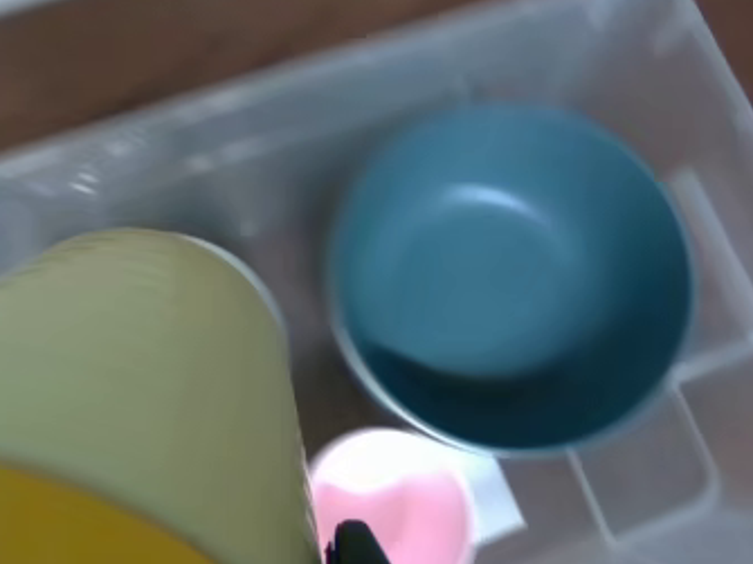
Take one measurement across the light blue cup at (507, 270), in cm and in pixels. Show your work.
True span: about 16.2 cm
Edge pixels: (475, 107), (543, 448)
Span in pixels = sqrt((543 - 475)^2 + (448 - 107)^2) = 348 px
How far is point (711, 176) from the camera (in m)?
0.340
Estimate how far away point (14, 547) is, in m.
0.130
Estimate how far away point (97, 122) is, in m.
0.453
